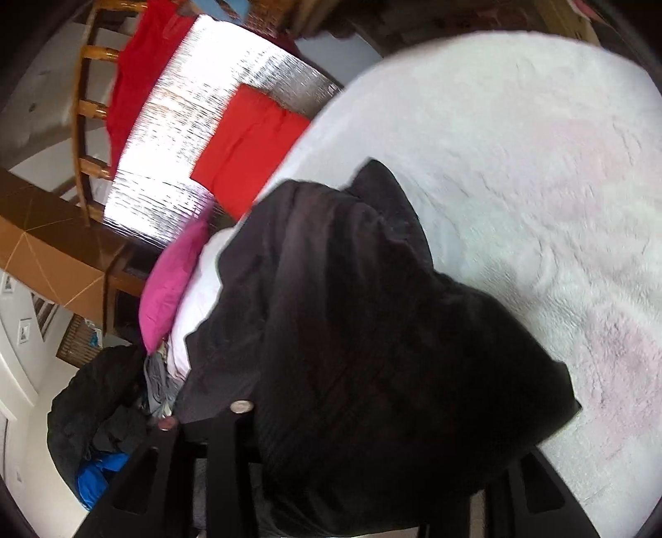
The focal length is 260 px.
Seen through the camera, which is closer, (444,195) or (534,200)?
(534,200)

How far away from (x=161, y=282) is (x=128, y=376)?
0.401m

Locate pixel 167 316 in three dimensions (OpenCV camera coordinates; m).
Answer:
(-0.517, 0.078, 0.658)

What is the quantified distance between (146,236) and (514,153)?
1250mm

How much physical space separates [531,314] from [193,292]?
0.728m

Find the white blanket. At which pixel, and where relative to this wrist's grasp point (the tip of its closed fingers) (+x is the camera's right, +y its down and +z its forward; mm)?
[517, 166], offset (110, -113, -17)

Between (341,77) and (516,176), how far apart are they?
925mm

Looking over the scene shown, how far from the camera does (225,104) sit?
2.166 feet

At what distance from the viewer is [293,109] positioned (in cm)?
74.0

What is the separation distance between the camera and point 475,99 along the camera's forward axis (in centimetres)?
15.2

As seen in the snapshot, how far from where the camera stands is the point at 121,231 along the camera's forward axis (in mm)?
826

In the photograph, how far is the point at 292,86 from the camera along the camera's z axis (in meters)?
0.670

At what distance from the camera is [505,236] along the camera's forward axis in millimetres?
110

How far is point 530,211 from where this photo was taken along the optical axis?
0.101 metres

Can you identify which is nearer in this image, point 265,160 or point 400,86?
point 400,86

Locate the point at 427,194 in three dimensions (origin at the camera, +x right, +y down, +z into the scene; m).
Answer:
(0.065, -0.069, 0.165)

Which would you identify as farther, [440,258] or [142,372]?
[142,372]

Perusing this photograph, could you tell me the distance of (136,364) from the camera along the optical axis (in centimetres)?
67.7
